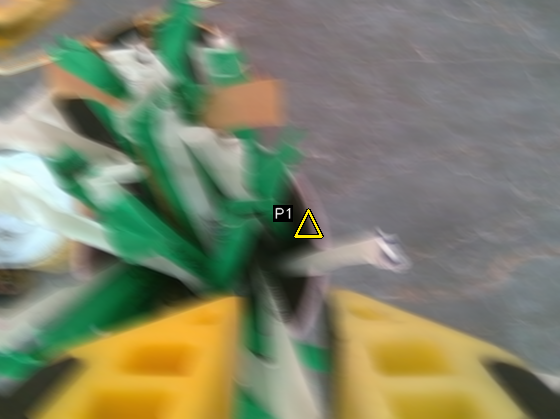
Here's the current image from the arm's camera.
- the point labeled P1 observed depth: 0.19 metres
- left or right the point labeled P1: Right
